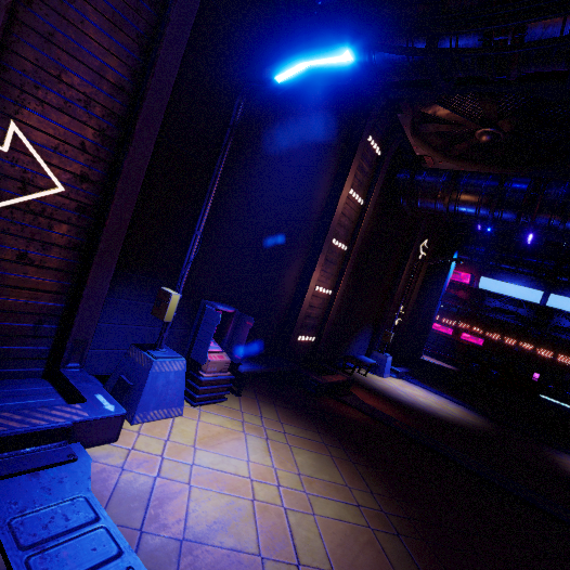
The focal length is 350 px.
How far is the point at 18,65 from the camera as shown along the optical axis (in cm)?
402

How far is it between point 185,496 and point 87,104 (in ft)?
17.8

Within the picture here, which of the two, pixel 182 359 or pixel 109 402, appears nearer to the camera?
pixel 109 402

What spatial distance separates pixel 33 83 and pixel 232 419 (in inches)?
241

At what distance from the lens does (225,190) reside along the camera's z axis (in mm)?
7467

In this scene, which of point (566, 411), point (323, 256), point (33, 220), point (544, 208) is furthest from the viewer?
point (566, 411)

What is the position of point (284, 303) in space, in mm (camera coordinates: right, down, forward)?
(-56, 584, 10649)

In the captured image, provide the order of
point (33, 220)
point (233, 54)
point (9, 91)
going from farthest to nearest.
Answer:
point (233, 54) → point (33, 220) → point (9, 91)

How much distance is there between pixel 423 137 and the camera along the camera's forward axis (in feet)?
37.2

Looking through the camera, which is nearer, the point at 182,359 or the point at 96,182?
the point at 96,182

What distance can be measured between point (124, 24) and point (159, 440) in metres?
6.10

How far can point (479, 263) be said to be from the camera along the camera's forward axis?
33.0 m

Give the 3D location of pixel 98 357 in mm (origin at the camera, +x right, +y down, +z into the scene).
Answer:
(-3454, 1327, 6156)

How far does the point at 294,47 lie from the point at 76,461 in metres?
8.32

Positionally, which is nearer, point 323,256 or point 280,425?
point 280,425

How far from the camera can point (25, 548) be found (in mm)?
2798

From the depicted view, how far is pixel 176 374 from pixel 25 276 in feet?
8.94

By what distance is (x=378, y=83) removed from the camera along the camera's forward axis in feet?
25.5

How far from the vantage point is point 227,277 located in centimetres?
828

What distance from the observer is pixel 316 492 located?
5358 mm

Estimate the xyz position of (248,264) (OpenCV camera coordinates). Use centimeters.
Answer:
(-95, -51, 879)

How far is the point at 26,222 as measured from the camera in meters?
4.52

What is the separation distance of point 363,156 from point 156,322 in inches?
334
